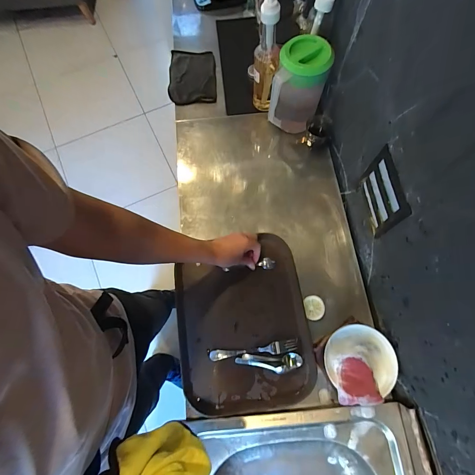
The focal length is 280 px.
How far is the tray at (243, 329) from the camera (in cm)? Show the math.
Opposite edges: (259, 233), (259, 412)
Real size ≈ 43.4 cm
Size in the image = 412 − 233 = 179 px
Depth = focal length × real size / size in the image = 280 × 43.4 / 179 = 67.9 cm
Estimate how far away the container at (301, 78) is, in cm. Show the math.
Opposite edges: (314, 34), (280, 129)
Real size ≈ 27.5 cm
Size in the image = √((314 − 280)² + (129 − 34)²) = 101 px
Depth = focal length × real size / size in the image = 280 × 27.5 / 101 = 76.2 cm
